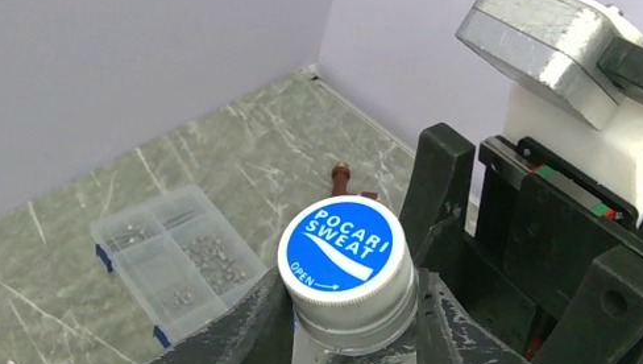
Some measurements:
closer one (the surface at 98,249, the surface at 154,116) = surface at 98,249
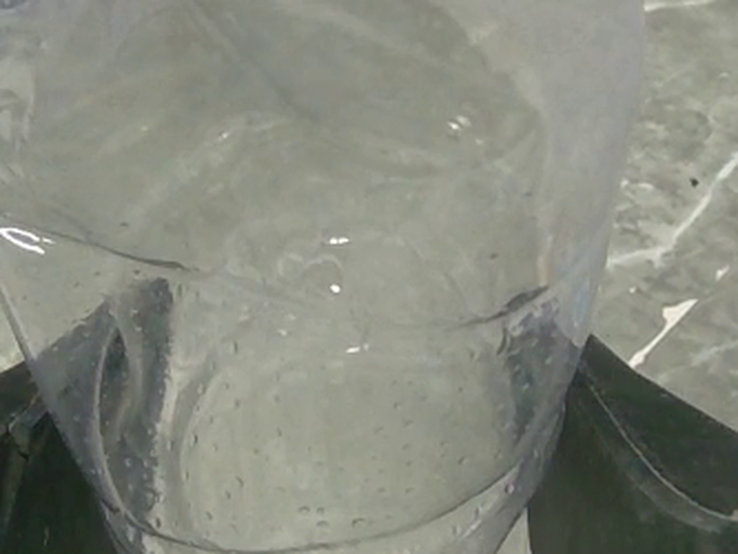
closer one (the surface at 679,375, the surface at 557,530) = surface at 557,530
